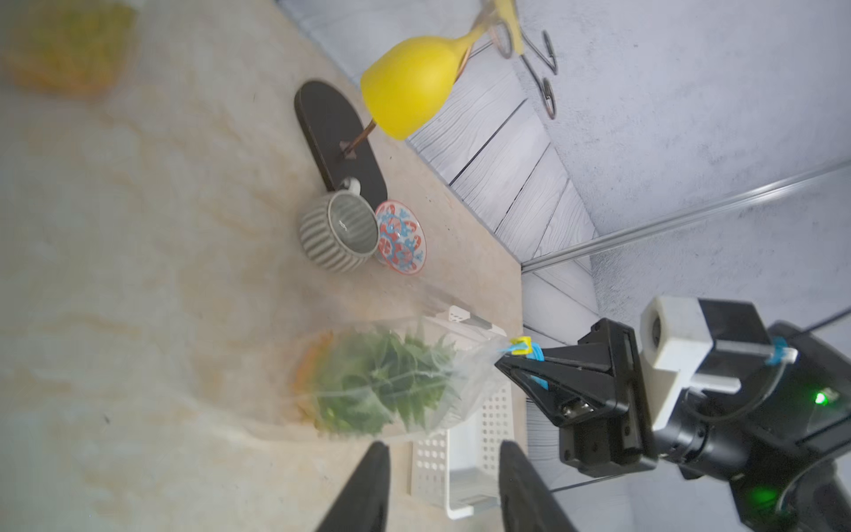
Is the patterned dish near column 400, row 252 positioned to the left or right of the gripper in this frame? Use a full sentence.
Relative to the gripper, the patterned dish near column 400, row 252 is on the left.

What advance is still needed to bring the fingertips level with the patterned dish near column 400, row 252 in centimeters? Use a full sentence.
For the fingertips to be even with the patterned dish near column 400, row 252, the arm must advance 42.1 cm.

